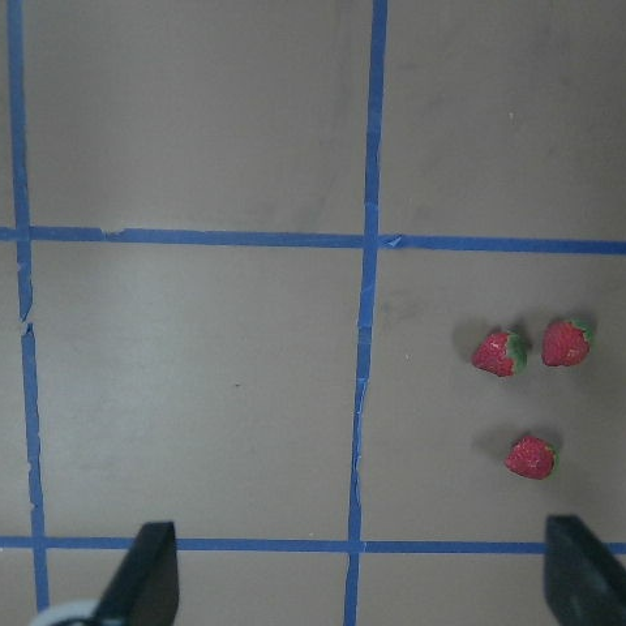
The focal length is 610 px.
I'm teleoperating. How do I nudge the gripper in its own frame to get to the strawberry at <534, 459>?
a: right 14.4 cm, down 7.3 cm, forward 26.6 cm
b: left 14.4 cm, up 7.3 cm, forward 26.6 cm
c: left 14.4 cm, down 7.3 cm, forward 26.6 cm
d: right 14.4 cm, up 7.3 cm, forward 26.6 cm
a
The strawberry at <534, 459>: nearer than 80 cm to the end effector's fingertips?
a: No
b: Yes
b
